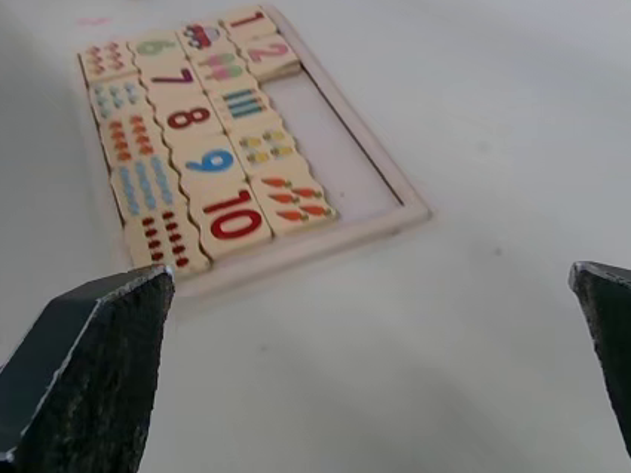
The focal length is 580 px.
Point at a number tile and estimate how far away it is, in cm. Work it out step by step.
Pixel: (226, 212)
Endpoints: (199, 227), (259, 206)
Size in the image = √((259 − 199)² + (227 − 206)²) = 64 px
Physical size ≈ 2.7 cm
Distance from the camera = focal length × physical size / size in the image = 580 × 2.7 / 64 = 24.5 cm
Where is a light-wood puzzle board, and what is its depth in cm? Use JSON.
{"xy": [374, 200], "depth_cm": 24.7}
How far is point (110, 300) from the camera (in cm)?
7.7
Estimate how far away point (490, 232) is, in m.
0.234
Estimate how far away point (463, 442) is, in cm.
17.8
